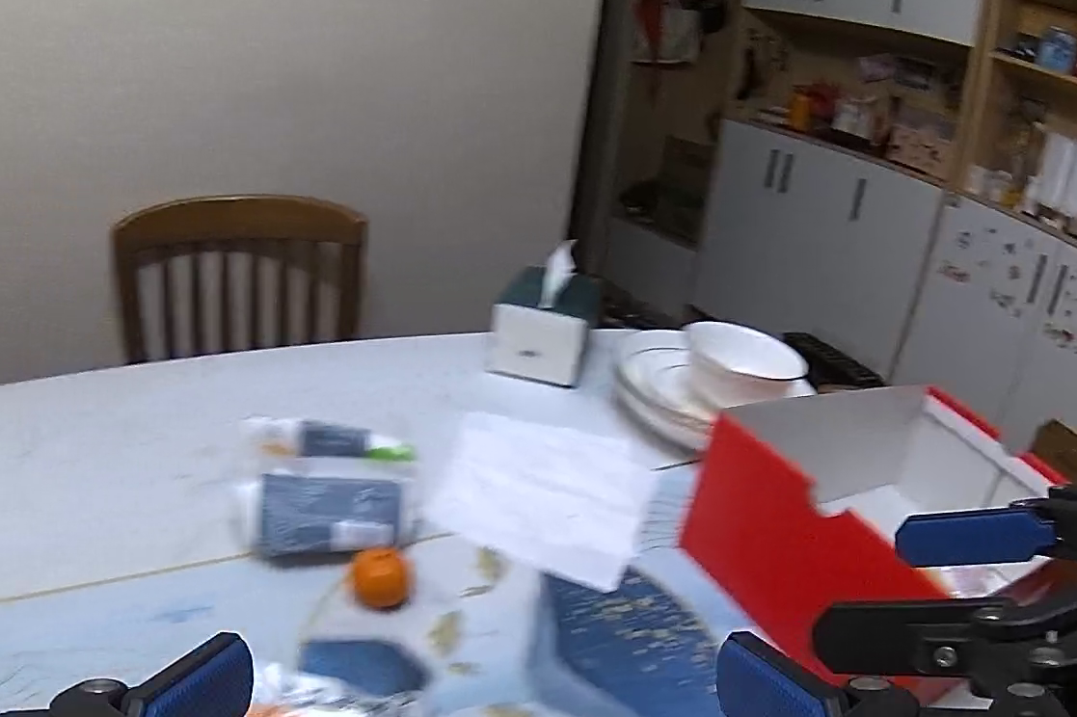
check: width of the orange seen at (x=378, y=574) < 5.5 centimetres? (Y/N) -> Y
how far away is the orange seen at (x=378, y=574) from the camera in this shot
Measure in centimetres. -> 40.9 centimetres
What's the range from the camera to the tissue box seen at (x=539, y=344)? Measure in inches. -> 26.9 inches
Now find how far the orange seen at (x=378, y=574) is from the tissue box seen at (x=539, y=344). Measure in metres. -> 0.347 metres
